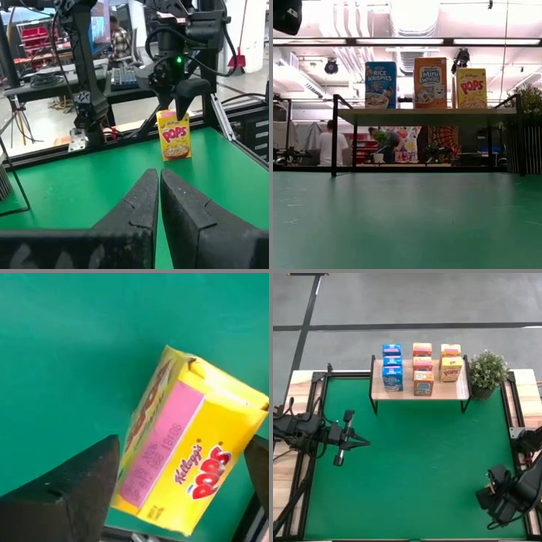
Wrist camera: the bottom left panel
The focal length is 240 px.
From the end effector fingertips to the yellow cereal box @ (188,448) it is 0.2 inches.
